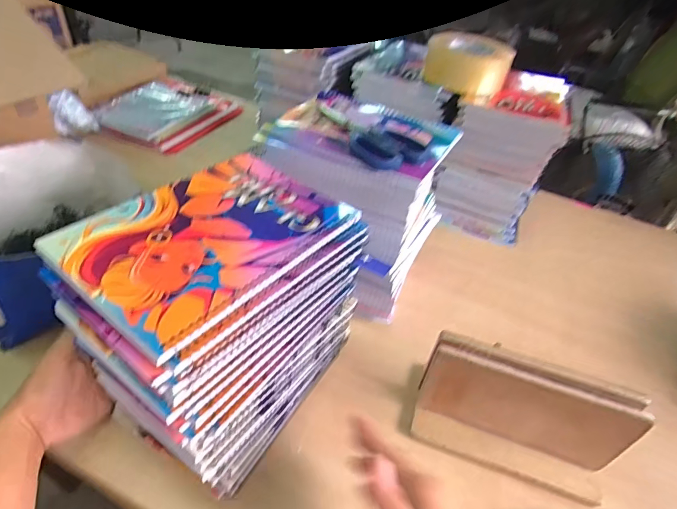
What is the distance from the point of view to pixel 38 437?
344 mm

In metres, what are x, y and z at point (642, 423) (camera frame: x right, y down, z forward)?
(0.275, 0.153, 0.367)

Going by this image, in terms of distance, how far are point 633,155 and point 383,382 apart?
7.301 feet

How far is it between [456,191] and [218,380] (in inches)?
22.17

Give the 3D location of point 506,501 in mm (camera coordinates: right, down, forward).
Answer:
(166, 244, 401)

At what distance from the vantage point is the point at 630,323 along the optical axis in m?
0.608

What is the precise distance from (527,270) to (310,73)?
0.504 metres

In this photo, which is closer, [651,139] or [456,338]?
[456,338]

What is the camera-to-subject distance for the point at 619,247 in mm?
805

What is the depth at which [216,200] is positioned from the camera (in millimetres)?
344

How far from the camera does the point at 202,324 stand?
0.798 ft

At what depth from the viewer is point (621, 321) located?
2.002ft

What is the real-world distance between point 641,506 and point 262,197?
486mm

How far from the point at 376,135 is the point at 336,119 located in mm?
68

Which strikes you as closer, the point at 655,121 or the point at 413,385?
the point at 413,385

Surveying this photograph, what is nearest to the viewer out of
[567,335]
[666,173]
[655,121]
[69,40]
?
[567,335]

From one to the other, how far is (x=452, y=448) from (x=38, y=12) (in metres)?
1.517

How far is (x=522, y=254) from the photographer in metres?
0.730

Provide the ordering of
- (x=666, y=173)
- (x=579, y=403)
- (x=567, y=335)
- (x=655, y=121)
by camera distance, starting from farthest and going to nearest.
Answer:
(x=655, y=121) → (x=666, y=173) → (x=567, y=335) → (x=579, y=403)

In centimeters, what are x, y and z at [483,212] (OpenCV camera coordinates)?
(25.6, -7.4, 71.9)

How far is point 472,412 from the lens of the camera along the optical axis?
444 mm

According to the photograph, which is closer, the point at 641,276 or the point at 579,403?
the point at 579,403

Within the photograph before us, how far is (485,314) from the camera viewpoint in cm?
62.2
